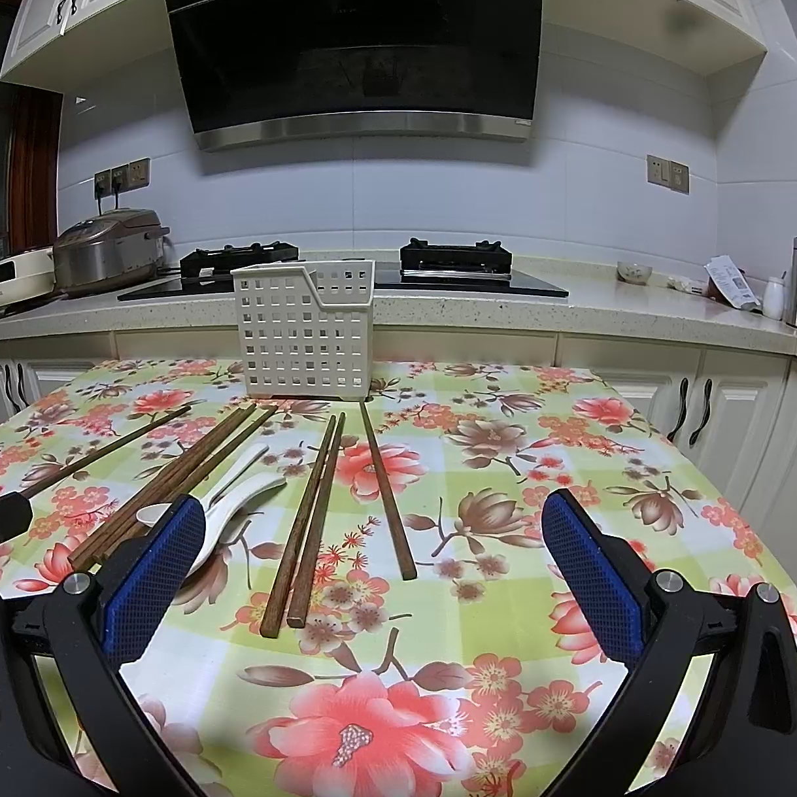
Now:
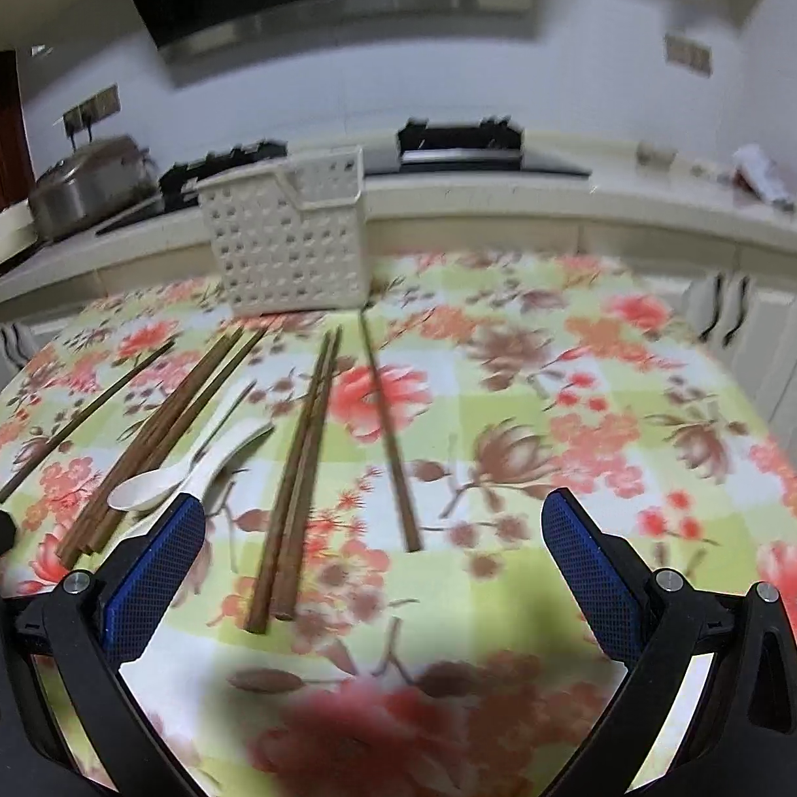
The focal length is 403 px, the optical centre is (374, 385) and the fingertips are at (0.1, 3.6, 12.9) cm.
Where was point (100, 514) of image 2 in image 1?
[119, 531]
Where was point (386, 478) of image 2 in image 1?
[385, 526]
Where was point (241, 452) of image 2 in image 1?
[255, 499]
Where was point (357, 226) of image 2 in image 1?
[366, 328]
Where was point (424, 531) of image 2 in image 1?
[417, 565]
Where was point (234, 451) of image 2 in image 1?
[249, 497]
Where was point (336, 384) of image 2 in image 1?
[341, 455]
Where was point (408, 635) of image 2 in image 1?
[405, 641]
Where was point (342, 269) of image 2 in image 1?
[349, 365]
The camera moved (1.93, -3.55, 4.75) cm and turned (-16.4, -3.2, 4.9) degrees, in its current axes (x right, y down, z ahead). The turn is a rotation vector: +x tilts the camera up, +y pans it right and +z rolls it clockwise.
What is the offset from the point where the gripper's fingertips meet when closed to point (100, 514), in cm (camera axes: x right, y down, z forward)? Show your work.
Same point in image 1: (119, 531)
Lens distortion: too large to triangulate
Depth by eye ≈ 20.1 cm
Right of the camera ≈ -17.2 cm
Down from the camera ≈ 8.1 cm
Offset = (right, down, depth) - fingertips = (-17.2, 8.1, 20.1) - (0.1, 3.6, 12.9) = (-17.3, 4.5, 7.2) cm
Is that point where the fingertips would close? no
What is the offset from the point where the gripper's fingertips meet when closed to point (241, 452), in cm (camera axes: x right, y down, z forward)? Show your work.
Same point in image 1: (255, 499)
Lens distortion: too large to triangulate
Depth by eye ≈ 24.5 cm
Right of the camera ≈ -8.5 cm
Down from the camera ≈ 4.3 cm
Offset = (right, down, depth) - fingertips = (-8.5, 4.3, 24.5) - (0.1, 3.6, 12.9) = (-8.6, 0.7, 11.6) cm
Is that point where the fingertips would close? no
